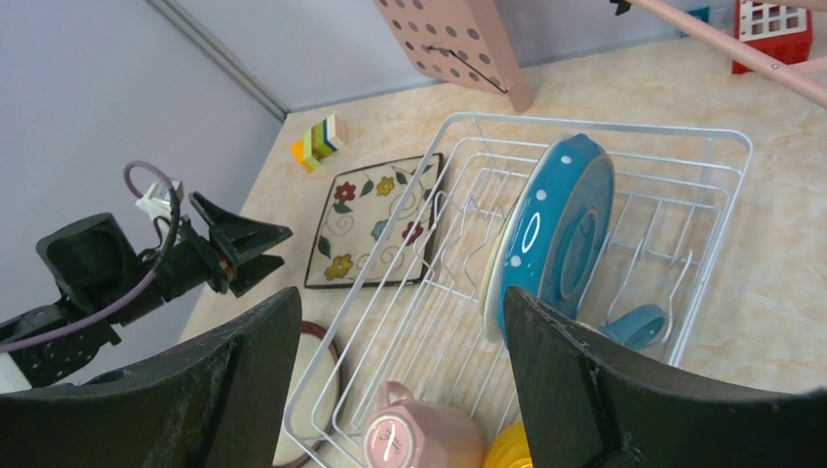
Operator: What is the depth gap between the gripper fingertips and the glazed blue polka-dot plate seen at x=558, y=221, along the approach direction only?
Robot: 4.5 in
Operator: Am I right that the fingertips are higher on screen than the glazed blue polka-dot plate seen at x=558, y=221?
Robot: no
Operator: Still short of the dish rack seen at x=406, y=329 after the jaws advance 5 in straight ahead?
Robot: yes
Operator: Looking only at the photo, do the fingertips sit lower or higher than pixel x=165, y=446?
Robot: higher
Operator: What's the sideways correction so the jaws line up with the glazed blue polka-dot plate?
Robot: right by 4.1 in
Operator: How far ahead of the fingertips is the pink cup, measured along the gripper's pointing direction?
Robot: 0.6 in
